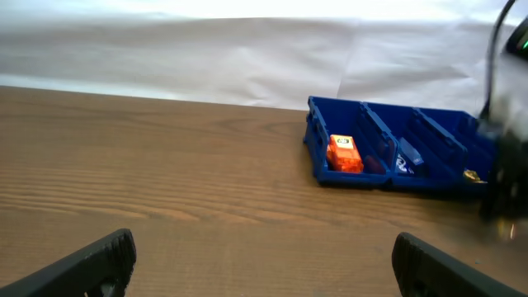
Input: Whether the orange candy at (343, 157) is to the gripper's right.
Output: Yep
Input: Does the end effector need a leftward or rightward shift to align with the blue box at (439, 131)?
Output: Right
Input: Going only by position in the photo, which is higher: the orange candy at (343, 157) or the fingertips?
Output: The orange candy at (343, 157)
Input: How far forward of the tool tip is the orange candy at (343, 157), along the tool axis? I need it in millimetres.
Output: Roughly 278 mm
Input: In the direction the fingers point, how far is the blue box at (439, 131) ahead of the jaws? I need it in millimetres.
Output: Roughly 325 mm
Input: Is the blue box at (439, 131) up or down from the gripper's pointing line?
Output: Down
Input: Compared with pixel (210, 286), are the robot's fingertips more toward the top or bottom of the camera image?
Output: Top
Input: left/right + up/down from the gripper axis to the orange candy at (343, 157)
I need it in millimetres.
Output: Right: 106 mm; down: 109 mm
